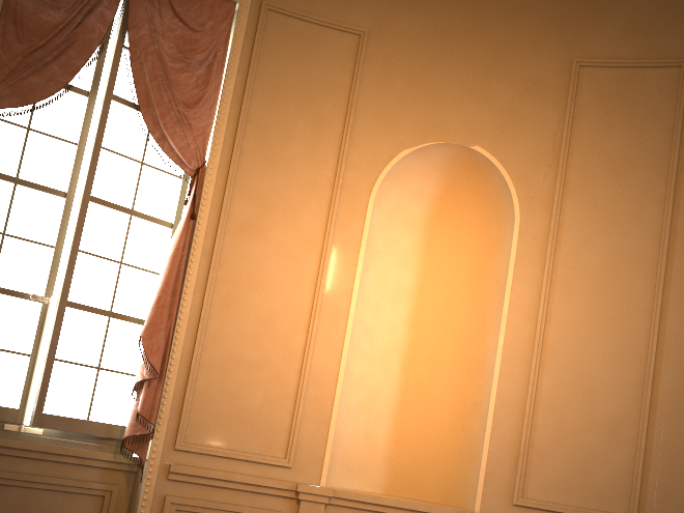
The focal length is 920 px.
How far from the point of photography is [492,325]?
5784mm

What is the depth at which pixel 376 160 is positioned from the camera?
231 inches

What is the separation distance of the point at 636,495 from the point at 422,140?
2.53 m

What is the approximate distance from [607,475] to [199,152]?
3.07 m

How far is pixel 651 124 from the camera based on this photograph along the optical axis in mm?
5608

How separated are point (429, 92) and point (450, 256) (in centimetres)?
108

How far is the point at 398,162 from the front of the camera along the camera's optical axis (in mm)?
5897

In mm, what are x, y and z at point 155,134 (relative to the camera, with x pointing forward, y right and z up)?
(5535, -1096, 718)

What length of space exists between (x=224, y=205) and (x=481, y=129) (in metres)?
1.70

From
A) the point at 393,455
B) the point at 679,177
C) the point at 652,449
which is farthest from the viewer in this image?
the point at 393,455

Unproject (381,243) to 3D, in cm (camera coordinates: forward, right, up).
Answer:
(604, 26, 9)

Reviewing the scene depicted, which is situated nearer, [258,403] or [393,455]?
[258,403]

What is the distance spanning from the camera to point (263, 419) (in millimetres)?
5461

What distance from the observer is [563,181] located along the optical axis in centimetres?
569

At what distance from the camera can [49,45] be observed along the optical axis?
5.14 meters

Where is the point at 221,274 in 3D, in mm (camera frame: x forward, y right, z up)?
(5546, -722, -108)

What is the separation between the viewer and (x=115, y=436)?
17.7 feet

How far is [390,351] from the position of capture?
602 cm

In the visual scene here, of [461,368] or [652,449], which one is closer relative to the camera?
[652,449]

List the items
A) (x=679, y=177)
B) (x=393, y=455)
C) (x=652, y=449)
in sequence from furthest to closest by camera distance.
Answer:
(x=393, y=455) > (x=679, y=177) > (x=652, y=449)

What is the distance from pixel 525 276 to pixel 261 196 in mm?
1696

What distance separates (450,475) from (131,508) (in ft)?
6.45
